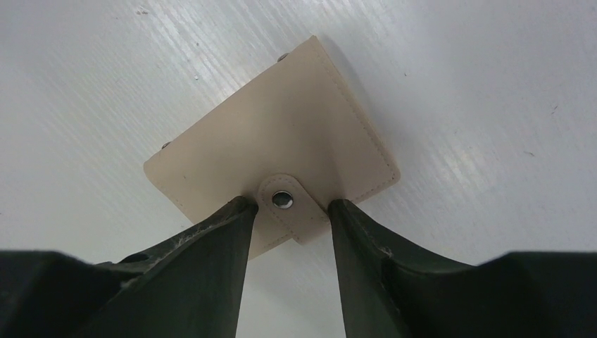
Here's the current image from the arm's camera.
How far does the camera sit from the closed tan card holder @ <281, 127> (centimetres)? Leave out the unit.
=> 13.7
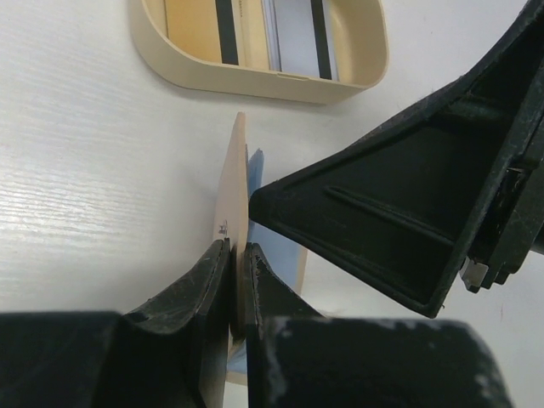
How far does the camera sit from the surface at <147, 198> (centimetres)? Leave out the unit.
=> 22.2
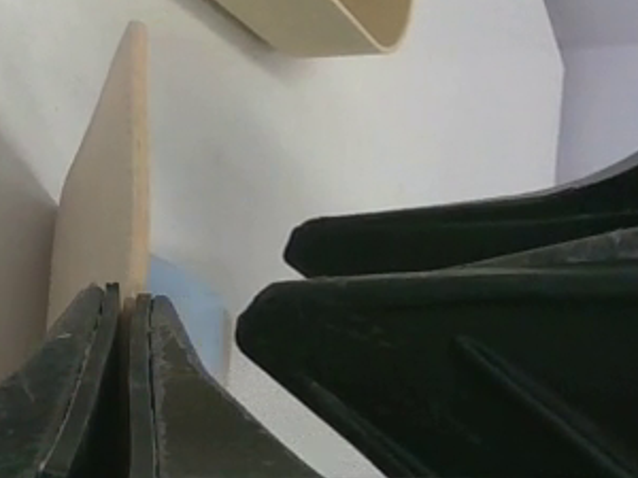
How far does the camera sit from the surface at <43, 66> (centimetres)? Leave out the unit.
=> 22.7
